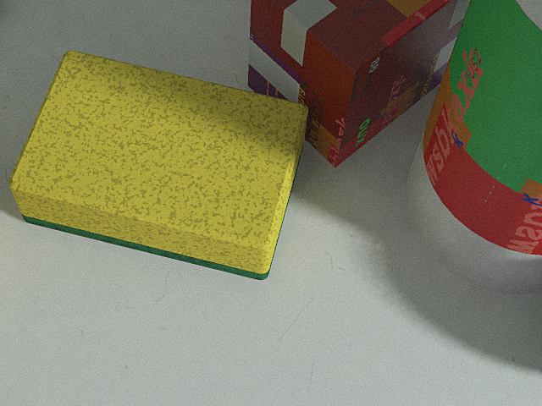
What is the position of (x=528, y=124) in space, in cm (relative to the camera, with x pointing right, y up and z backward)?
(8.1, 2.4, -29.2)

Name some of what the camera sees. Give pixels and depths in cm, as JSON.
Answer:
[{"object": "sponge", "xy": [161, 163], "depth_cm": 37.5}]

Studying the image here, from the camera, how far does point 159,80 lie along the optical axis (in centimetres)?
39.4

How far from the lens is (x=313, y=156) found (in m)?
0.42

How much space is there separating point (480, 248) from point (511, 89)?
9.5 cm

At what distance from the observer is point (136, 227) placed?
1.224ft

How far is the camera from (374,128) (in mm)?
416

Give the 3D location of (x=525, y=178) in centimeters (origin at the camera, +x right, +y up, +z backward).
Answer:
(8.6, 0.8, -31.4)

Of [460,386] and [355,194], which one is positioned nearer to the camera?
[460,386]

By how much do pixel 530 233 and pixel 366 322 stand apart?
0.08 metres

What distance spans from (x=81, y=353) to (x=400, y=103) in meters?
0.18

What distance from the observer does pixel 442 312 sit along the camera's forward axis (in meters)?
0.39

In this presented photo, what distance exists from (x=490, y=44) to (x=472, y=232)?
0.10 meters

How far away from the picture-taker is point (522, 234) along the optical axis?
0.34 m

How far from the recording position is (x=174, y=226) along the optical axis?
0.36 m

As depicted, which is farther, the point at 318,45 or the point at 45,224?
the point at 45,224

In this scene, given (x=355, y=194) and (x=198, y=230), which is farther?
(x=355, y=194)

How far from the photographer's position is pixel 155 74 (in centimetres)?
39.5
